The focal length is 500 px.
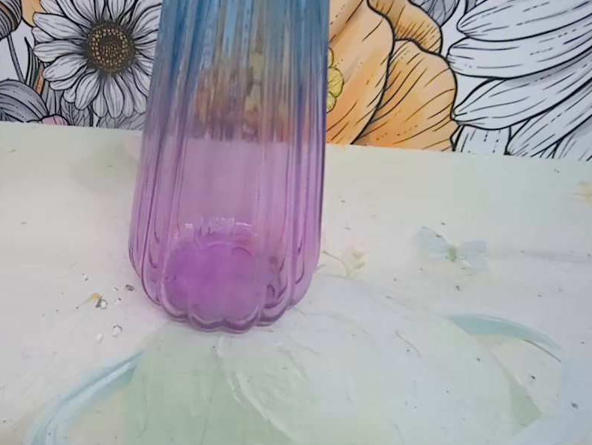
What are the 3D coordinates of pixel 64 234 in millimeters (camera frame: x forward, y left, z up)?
(308, 152, -7)

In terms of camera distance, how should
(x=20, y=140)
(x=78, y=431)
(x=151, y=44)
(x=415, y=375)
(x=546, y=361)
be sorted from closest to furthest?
(x=78, y=431) < (x=415, y=375) < (x=546, y=361) < (x=20, y=140) < (x=151, y=44)

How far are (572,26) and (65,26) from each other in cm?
39.4

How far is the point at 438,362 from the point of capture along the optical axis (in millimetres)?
287

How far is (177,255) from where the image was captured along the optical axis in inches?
9.41

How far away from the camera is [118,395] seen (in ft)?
0.750

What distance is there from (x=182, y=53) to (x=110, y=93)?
0.864ft

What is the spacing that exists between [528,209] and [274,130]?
26.4cm

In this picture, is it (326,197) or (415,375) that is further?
(326,197)

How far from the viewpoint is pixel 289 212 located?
0.243 m

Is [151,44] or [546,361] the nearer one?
[546,361]

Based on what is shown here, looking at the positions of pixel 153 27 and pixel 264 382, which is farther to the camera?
pixel 153 27

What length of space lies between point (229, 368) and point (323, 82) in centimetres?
13.5

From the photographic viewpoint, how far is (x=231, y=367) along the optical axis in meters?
0.256

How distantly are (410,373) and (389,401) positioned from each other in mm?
22

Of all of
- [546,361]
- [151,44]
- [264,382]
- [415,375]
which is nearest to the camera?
[264,382]

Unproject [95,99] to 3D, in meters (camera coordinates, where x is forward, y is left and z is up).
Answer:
(0.432, 0.180, 0.104)

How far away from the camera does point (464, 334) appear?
306 mm

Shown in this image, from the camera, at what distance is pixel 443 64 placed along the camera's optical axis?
0.456m

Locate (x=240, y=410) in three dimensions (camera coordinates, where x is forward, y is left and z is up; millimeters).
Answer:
(239, 27, -83)

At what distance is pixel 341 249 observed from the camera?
0.346m

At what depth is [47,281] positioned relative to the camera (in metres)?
0.274

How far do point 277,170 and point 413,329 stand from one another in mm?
128
